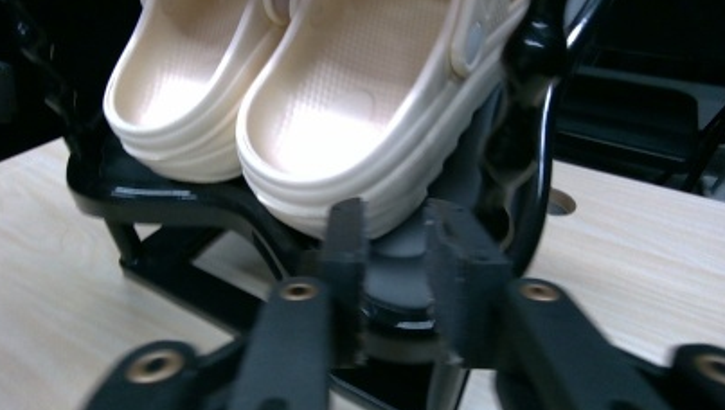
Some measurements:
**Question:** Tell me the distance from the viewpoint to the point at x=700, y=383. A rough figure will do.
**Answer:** It's about 0.05 meters away.

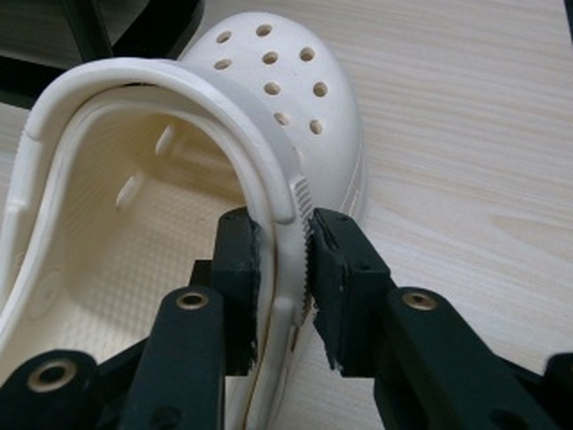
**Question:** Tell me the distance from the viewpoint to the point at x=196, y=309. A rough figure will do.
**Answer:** It's about 0.07 meters away.

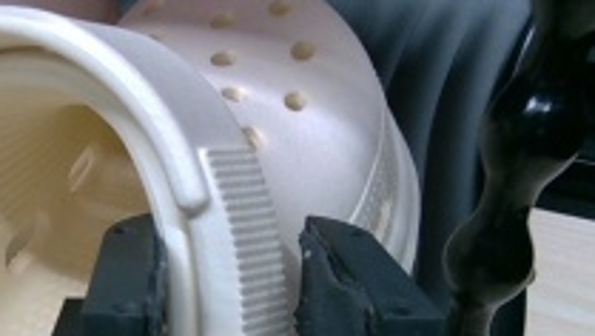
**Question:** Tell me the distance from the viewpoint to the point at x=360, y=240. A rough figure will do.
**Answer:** It's about 0.10 meters away.

